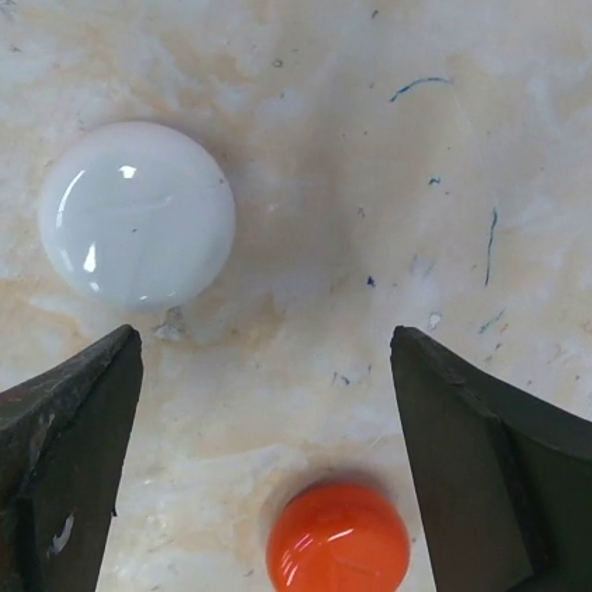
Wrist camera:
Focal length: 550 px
Question: Would it be false to say the white round disc seen at (138, 213) is to the left of the orange round disc seen at (340, 537) from the camera's view?
Answer: No

Question: If someone at the camera is told to take the leftmost of the two, which do they pick, the white round disc seen at (138, 213) or the orange round disc seen at (340, 537)?
Answer: The white round disc

Question: Does a band rising from the image's bottom edge touch the white round disc seen at (138, 213) before it touches the orange round disc seen at (340, 537)?
Answer: No

